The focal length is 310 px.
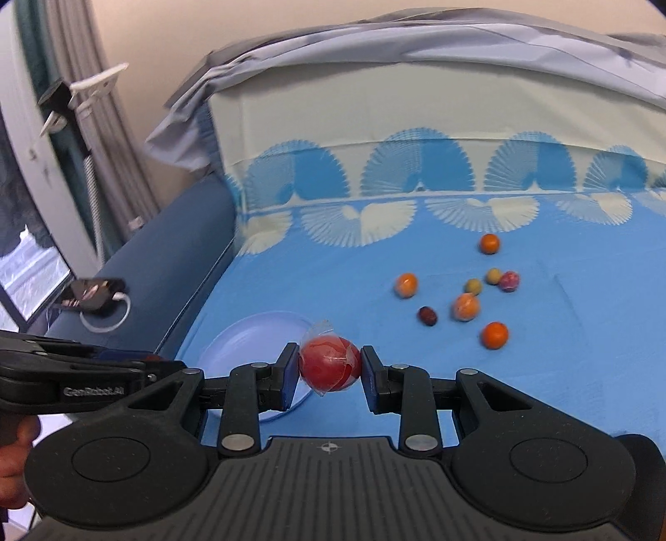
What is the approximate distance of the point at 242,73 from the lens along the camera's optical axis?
628 millimetres

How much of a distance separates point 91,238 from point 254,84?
787 millimetres

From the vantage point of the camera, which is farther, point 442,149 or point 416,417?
point 442,149

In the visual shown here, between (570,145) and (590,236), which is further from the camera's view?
(570,145)

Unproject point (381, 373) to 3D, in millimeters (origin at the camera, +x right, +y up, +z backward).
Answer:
(18, -33, -106)

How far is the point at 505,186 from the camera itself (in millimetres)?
658

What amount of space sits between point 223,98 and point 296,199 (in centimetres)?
34.4

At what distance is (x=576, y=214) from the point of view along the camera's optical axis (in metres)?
0.54

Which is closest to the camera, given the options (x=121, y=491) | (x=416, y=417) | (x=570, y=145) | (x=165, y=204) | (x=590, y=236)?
(x=121, y=491)

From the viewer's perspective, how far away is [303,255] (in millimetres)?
674

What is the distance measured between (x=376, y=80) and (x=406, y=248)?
396 millimetres

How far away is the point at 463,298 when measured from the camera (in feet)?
1.39

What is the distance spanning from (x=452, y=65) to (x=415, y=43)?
0.10 m

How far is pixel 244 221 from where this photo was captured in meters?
0.78

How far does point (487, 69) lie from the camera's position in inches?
20.99

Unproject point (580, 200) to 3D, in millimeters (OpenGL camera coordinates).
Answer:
(619, 194, -570)

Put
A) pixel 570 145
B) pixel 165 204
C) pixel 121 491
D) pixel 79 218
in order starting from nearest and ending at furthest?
pixel 121 491
pixel 570 145
pixel 79 218
pixel 165 204

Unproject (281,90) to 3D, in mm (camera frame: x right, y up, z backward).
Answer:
(-120, 457, -650)

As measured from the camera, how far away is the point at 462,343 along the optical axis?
15.67 inches

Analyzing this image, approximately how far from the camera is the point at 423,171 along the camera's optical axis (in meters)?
0.69

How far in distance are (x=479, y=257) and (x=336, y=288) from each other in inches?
10.63

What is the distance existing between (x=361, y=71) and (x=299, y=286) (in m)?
0.51

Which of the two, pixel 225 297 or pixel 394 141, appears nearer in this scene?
pixel 225 297
